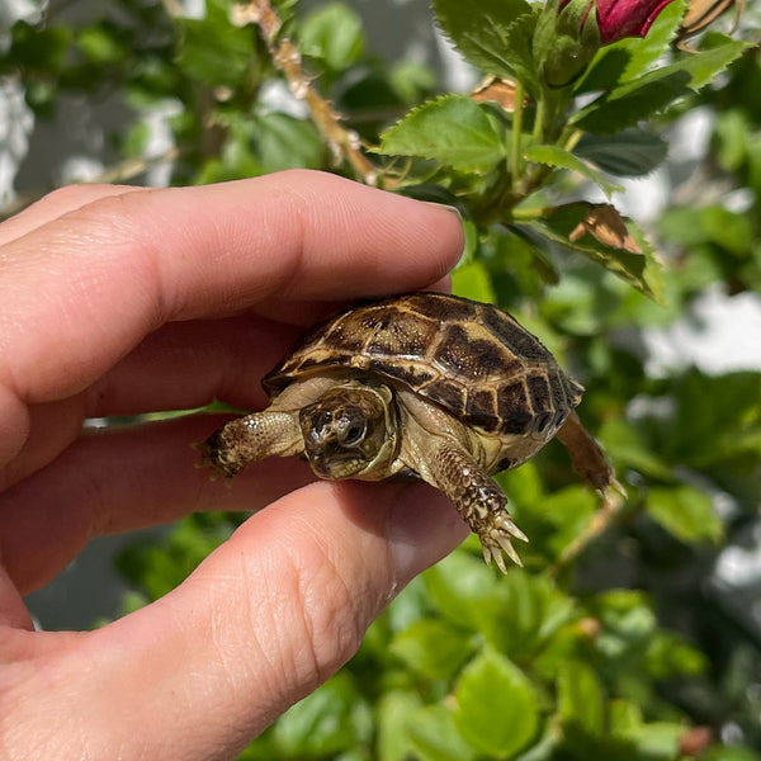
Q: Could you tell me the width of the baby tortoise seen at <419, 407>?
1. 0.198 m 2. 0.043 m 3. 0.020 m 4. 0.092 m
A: 2.
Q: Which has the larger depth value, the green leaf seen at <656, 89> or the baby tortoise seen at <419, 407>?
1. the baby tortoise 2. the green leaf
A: 1.
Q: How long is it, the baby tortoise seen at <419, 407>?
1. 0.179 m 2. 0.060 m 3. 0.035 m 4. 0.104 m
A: 2.
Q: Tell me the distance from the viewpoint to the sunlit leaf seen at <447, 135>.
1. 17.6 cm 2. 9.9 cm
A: 1.
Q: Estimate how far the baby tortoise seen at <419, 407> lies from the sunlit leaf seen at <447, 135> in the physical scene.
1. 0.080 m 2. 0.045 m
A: 2.
